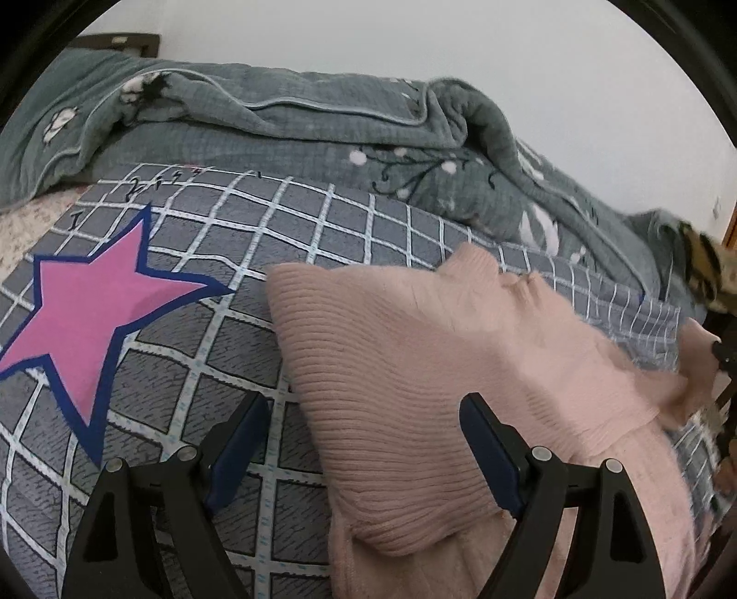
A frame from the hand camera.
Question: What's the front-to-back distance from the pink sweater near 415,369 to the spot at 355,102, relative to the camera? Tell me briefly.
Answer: Around 0.14 meters deeper.

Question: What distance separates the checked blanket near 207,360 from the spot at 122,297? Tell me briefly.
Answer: ~0.07 meters

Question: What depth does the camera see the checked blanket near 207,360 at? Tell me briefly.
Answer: 0.11 meters, roughly.

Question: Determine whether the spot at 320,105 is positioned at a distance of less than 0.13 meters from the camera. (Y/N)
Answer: N.

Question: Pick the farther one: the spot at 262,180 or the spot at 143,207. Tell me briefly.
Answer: Looks like the spot at 262,180.

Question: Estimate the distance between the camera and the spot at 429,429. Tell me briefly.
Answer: Maybe 0.11 meters.

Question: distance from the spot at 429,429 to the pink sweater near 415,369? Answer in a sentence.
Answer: That's roughly 0.03 meters.

